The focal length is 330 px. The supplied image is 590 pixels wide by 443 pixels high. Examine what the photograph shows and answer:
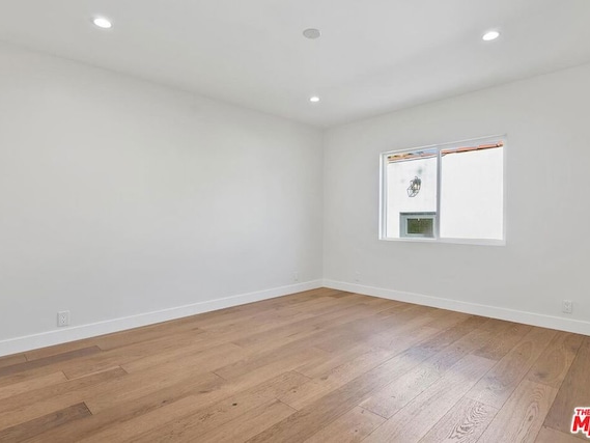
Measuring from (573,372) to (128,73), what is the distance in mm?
4683

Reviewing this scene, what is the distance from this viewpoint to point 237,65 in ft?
10.7

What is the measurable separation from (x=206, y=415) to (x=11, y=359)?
6.43 ft

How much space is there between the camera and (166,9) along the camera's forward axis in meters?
2.39

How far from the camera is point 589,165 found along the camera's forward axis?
3.24m

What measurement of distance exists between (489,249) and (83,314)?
4.38 metres

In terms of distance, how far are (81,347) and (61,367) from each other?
43 cm

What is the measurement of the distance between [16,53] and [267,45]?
2.16 metres

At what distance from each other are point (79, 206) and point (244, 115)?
2.32 m

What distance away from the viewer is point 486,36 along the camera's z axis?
2.76 m

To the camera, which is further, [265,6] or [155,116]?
[155,116]

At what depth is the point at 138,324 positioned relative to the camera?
11.4 feet

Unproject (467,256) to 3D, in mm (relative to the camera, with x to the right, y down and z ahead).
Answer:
(2083, 427, 4046)

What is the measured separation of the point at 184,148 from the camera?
3.87 meters

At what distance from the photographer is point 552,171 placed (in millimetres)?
3443

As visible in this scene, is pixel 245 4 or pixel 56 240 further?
pixel 56 240

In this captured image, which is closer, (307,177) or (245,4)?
(245,4)

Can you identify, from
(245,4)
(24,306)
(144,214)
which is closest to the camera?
(245,4)

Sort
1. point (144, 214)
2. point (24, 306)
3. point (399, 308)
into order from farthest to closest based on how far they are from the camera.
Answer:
1. point (399, 308)
2. point (144, 214)
3. point (24, 306)

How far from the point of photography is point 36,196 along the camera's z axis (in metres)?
2.90

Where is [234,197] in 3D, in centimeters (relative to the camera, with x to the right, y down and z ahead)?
(-80, -32, 438)

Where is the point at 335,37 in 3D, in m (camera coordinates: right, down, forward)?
(0.34, -1.53, 2.77)

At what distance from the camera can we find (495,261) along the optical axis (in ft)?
12.5
